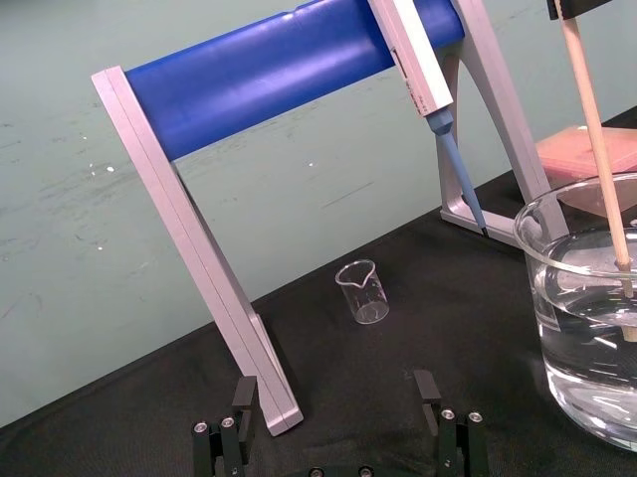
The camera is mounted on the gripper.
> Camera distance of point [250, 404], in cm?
Maybe 16.6 cm.
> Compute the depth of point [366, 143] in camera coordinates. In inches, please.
28.6 in or so.
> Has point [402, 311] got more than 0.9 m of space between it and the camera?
no
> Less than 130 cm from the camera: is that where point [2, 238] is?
yes
